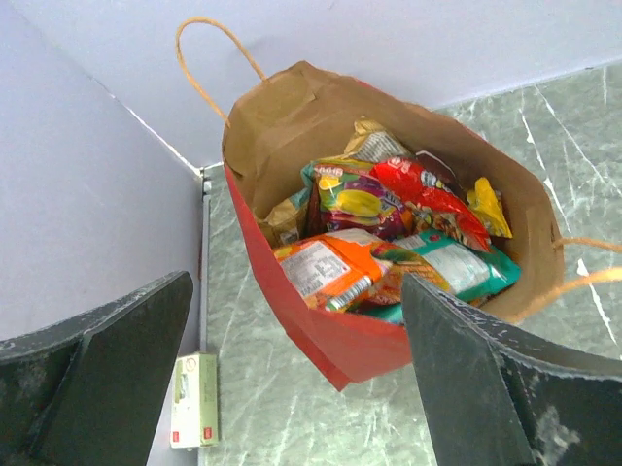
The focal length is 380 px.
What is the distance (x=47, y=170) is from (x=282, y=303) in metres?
0.29

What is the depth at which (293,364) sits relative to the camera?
0.51m

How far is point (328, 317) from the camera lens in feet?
0.83

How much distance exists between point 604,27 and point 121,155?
65.6cm

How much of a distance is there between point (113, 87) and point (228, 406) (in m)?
0.46

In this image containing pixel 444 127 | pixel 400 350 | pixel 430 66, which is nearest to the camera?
pixel 400 350

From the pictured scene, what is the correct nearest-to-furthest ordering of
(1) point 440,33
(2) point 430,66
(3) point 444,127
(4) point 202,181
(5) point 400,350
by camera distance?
(5) point 400,350 → (3) point 444,127 → (1) point 440,33 → (2) point 430,66 → (4) point 202,181

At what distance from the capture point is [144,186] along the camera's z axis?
0.54 metres

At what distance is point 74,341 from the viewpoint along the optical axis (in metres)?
0.08

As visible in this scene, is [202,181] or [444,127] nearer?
[444,127]

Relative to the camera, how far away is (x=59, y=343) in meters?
0.08

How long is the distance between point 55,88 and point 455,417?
503 millimetres

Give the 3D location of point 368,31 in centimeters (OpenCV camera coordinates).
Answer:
(7.2, -25.1, 46.5)

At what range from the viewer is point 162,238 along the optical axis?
0.56 meters

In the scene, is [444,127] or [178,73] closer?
[444,127]

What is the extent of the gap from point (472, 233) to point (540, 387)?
28.8 centimetres

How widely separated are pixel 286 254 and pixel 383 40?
0.31 meters

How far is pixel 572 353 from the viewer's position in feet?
0.24

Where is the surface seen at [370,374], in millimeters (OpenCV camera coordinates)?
(57, 130, 354)

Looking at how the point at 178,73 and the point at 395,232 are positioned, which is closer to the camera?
the point at 395,232

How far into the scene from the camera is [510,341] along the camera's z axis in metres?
0.08

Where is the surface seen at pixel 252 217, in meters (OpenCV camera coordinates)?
(-0.047, -0.014, 0.310)

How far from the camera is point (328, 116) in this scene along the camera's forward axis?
0.45m
